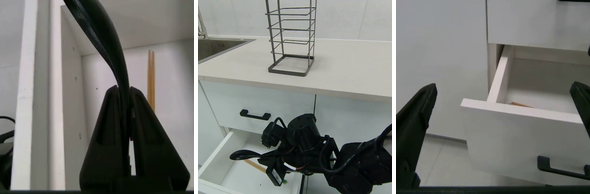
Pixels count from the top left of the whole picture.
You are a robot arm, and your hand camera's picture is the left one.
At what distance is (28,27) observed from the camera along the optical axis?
0.717ft

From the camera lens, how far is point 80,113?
0.306 meters

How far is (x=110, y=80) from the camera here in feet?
1.210

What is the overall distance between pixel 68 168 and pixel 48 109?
0.071 meters

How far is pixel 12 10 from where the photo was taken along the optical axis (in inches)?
42.75

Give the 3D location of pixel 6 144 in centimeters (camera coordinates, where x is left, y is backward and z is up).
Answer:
(25.5, -51.6, -13.4)

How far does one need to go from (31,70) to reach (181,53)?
0.304 metres

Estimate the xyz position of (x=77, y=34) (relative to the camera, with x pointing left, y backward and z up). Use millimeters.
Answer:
(37, -339, 120)

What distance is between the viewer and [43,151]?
184 millimetres

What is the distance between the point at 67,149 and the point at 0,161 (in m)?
0.356

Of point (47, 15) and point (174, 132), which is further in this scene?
point (174, 132)

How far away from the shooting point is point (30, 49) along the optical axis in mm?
206

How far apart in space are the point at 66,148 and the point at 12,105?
2.449 feet

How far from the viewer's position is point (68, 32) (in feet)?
1.007

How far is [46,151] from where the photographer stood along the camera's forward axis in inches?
7.48

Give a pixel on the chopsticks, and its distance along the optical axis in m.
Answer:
(151, 75), 0.352 m

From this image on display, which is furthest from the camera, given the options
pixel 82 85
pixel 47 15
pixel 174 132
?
pixel 82 85

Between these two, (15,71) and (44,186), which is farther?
(15,71)
